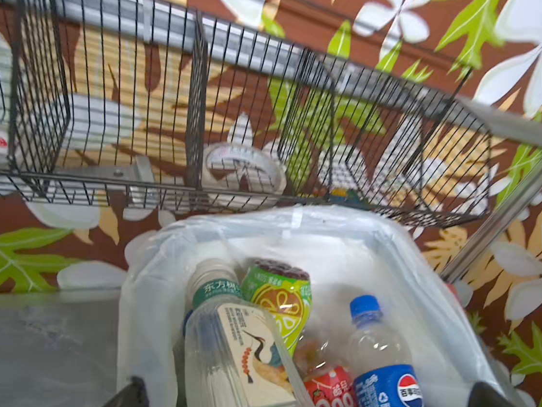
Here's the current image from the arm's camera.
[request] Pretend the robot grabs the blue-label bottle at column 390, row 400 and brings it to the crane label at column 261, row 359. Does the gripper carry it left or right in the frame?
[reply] left
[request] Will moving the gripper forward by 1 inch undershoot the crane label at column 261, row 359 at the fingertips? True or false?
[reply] True.
